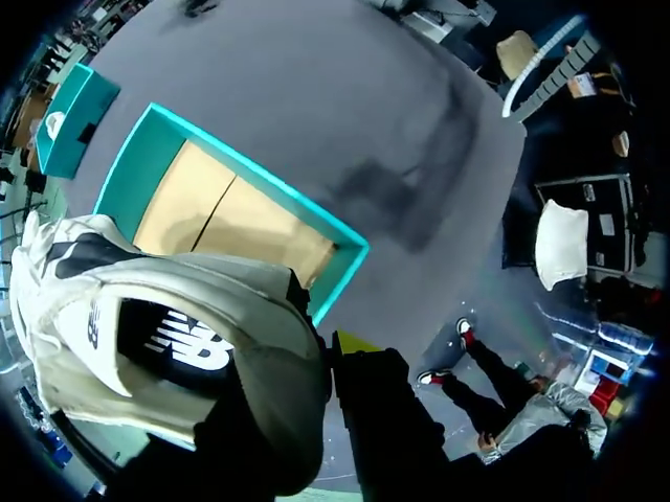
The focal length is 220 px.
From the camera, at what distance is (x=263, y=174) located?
0.216 m

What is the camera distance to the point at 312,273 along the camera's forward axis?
0.367 m

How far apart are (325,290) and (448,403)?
1858mm

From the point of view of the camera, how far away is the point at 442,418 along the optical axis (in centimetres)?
130.6

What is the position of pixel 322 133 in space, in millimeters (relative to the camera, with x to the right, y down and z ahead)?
(-8, -207, 354)

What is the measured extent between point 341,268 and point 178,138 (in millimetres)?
369

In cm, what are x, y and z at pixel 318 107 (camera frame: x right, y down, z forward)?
(-1.6, -26.5, 34.9)

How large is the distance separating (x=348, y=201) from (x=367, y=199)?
0.035m

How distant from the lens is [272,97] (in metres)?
0.339

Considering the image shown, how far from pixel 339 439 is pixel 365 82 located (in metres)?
0.831

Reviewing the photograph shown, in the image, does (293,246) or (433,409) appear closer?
(293,246)

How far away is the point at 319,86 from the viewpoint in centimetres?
34.5

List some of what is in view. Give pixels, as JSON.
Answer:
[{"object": "shoe", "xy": [178, 314]}]

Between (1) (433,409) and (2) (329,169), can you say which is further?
(1) (433,409)

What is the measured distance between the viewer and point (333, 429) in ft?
1.318

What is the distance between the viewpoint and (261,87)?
1.097 ft

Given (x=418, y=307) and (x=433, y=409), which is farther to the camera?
(x=433, y=409)

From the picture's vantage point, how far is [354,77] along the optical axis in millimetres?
348
